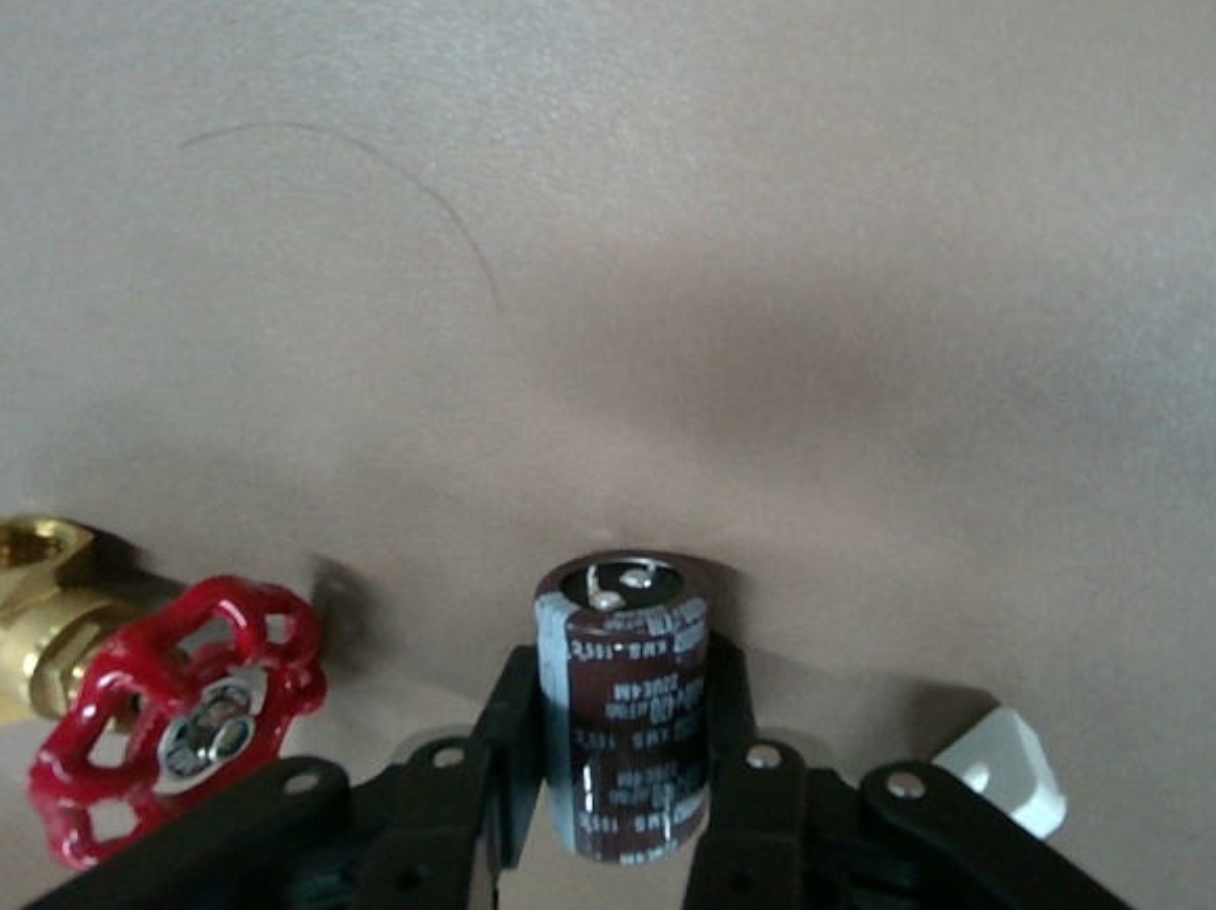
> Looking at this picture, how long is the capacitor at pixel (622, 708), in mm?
Roughly 52 mm at its longest.
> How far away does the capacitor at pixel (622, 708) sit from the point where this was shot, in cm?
Depth: 13.1 cm.
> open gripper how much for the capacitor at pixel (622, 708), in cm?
roughly 2.7 cm
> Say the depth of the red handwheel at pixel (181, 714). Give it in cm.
It's 12.8 cm away.
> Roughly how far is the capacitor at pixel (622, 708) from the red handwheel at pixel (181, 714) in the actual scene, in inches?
My estimate is 2.8 in.
